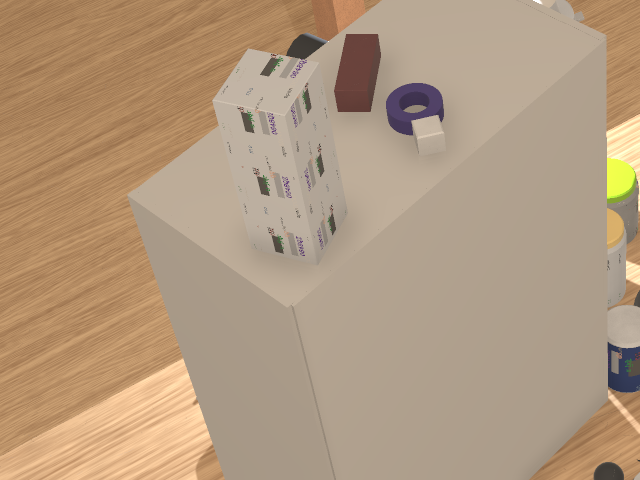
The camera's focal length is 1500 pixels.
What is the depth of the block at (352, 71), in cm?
157.9
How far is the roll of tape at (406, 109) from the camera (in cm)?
157.9
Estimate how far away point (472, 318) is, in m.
1.677
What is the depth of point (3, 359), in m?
3.337
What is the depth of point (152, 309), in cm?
337.3
